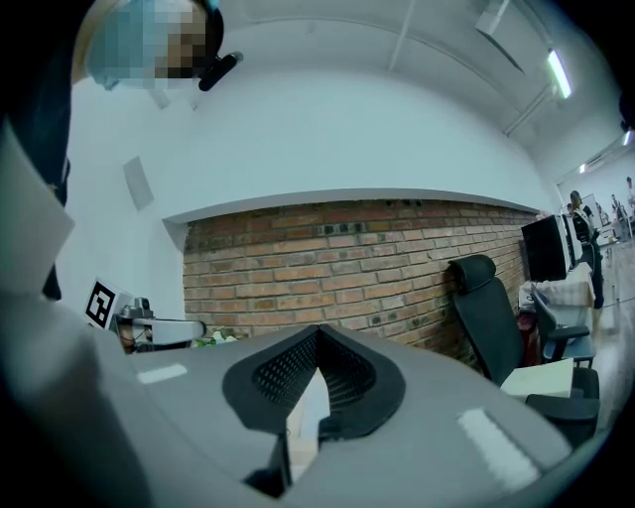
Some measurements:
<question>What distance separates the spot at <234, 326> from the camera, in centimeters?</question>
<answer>55.1 centimeters.</answer>
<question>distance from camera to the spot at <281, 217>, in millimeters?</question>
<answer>661 millimeters.</answer>
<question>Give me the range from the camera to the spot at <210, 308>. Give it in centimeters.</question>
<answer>56.1 centimeters.</answer>
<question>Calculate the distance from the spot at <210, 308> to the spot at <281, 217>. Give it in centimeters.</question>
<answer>52.2 centimeters.</answer>
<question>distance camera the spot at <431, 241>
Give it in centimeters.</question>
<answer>66.9 centimeters.</answer>
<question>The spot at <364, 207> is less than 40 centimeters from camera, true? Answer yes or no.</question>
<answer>No.</answer>
